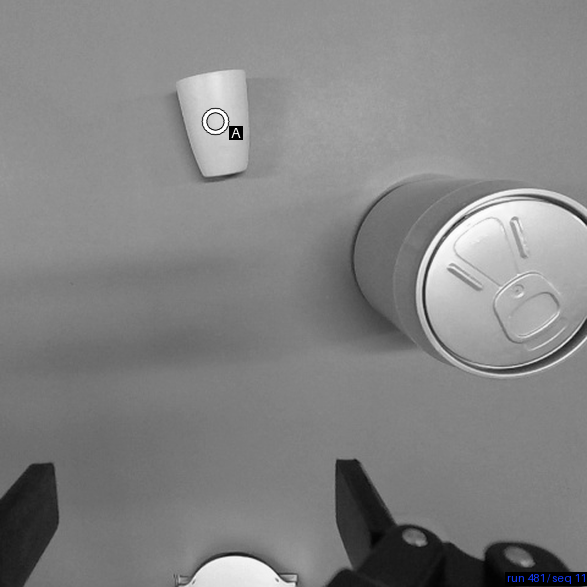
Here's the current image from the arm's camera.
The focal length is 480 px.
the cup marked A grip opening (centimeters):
7.0
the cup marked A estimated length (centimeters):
11.0
